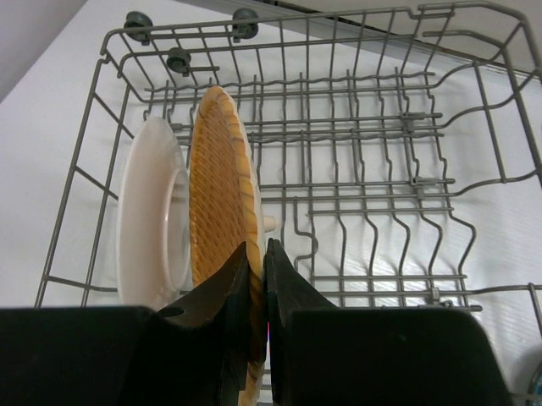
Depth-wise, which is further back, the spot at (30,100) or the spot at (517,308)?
the spot at (30,100)
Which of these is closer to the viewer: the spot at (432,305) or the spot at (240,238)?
the spot at (240,238)
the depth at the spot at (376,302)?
32.1 centimetres
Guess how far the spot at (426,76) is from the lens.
40.5 centimetres
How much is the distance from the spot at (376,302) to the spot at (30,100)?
51.1 centimetres
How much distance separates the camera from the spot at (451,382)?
2.9 centimetres
